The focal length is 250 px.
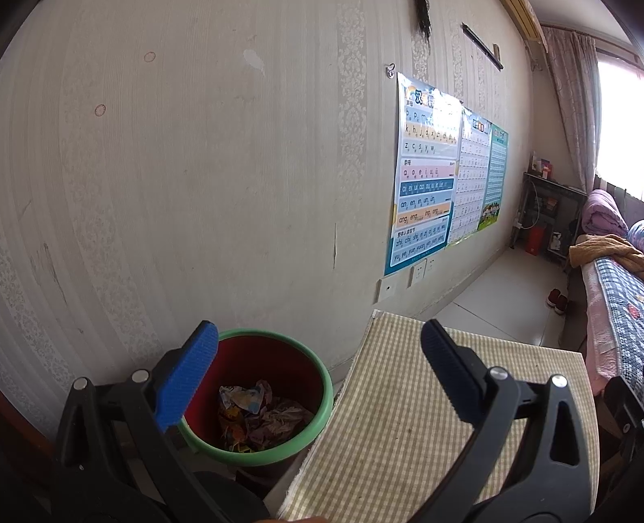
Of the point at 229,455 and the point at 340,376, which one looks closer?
the point at 229,455

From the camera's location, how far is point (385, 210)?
2.110 feet

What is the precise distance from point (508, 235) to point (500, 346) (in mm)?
1926

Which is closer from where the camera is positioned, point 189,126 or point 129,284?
point 189,126

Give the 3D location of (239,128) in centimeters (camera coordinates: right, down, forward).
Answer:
(-13.6, -21.8, 35.4)

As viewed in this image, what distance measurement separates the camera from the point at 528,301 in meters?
1.19

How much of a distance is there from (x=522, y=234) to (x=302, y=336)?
235.1 cm

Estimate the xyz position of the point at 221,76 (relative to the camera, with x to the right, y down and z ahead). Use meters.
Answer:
(-0.160, -0.293, 0.293)

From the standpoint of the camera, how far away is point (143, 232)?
330mm

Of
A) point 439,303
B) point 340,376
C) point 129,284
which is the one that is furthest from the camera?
point 439,303

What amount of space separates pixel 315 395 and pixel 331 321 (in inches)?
12.62

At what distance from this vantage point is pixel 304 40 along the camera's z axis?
13.00 inches

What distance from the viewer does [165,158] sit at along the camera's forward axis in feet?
1.00

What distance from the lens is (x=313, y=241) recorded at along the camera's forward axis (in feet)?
1.78

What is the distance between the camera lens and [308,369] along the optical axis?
387 mm

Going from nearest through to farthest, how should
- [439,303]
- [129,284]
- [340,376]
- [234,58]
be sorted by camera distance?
1. [234,58]
2. [129,284]
3. [340,376]
4. [439,303]

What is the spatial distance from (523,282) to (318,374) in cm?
179.4

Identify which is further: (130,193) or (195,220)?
(195,220)

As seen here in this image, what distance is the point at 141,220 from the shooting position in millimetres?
319

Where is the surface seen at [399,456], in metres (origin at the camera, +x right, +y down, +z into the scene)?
(0.103, 0.260, 0.244)

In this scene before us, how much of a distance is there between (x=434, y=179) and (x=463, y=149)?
25.0 centimetres

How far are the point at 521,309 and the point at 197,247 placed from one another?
1634 mm

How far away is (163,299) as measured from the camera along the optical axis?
39.3 centimetres
